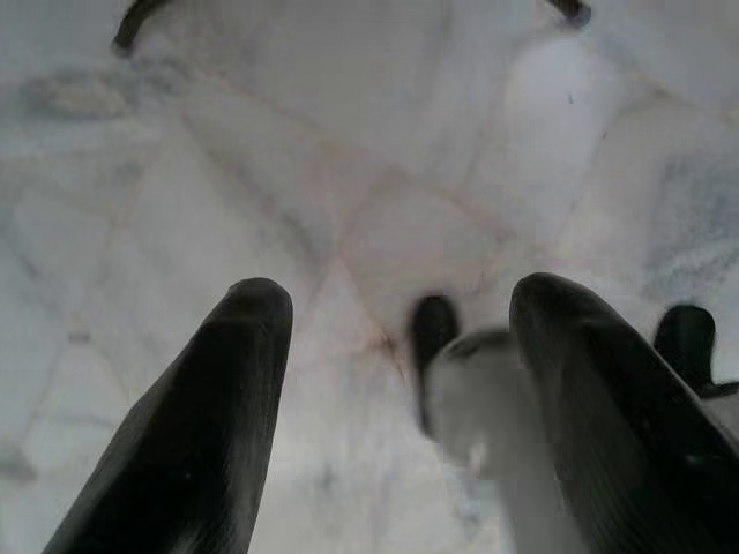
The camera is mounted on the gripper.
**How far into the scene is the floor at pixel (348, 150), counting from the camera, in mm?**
642

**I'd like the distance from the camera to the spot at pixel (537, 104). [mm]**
631

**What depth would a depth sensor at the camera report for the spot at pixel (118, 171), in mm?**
667

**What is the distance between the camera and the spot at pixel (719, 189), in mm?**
612

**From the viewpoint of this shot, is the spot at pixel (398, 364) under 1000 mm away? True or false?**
true

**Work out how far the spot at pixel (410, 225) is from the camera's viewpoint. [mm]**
640

